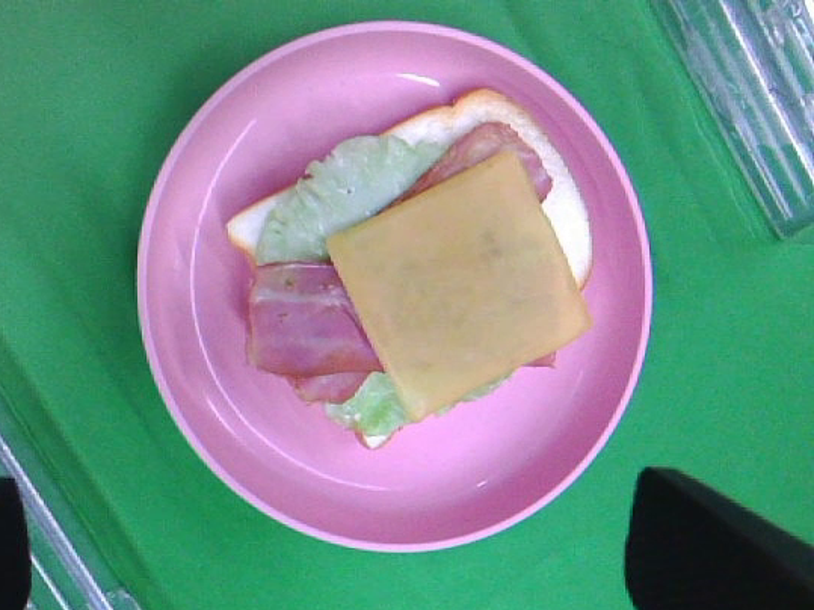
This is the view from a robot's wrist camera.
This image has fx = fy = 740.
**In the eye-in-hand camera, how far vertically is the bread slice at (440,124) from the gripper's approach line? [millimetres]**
43 mm up.

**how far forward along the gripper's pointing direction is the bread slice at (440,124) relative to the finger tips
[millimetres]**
208 mm.

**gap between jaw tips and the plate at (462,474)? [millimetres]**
214 mm.

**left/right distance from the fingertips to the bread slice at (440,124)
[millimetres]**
48 mm right.

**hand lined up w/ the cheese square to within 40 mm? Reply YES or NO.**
NO.

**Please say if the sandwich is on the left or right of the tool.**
Right.

